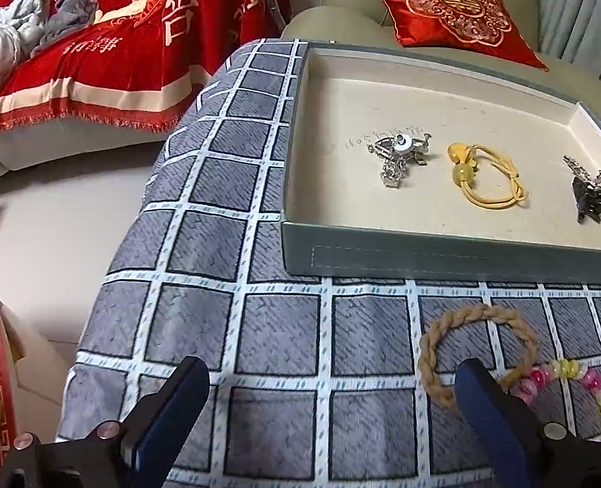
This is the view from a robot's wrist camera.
<question>Tell which is farther away: the surface at [407, 357] or the surface at [335, 105].</question>
<answer>surface at [335, 105]</answer>
<question>Measure the surface at [454, 322] to the surface at [407, 357], straight line. [inches] Just the number.</question>
<answer>1.1</answer>
<question>The surface at [570, 407] from the surface at [368, 94], distance (inches)? Just the number.</question>
<answer>10.3</answer>
<question>Does the gap between the lens and the surface at [570, 407] exceed 2.5 inches? Return a boolean.</question>
<answer>True</answer>
